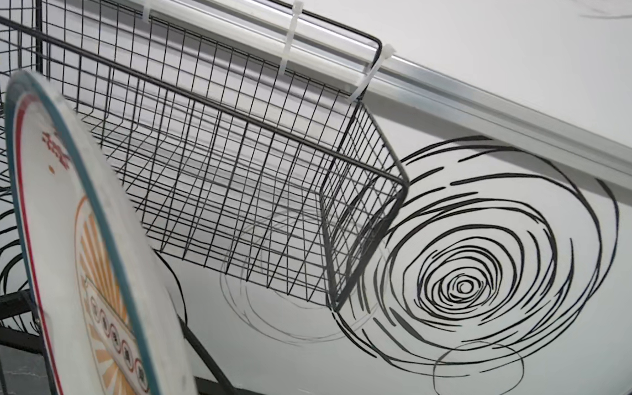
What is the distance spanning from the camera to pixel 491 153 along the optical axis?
39.6cm

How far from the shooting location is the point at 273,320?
470 millimetres

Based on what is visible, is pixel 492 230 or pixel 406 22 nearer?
pixel 406 22

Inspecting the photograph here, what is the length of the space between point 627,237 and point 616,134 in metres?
0.125

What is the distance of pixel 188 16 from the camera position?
28.9 cm

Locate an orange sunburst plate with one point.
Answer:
(103,283)

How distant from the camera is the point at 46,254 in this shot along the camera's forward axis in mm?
166

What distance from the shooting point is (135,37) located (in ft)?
0.995

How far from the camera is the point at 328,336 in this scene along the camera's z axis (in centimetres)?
48.6

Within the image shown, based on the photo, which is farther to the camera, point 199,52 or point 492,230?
point 492,230

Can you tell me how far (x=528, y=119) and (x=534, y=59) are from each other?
0.049 m

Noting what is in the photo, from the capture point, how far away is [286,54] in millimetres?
306

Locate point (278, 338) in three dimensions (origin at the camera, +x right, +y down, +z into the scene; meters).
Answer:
(-0.052, 0.179, 0.482)

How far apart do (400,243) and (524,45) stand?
0.661 ft

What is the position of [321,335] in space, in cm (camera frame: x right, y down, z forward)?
(0.6, 17.3, 48.4)

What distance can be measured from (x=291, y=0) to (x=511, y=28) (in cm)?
18.0

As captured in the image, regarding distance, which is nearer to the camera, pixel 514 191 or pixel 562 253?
pixel 514 191

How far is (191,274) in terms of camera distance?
0.437 m
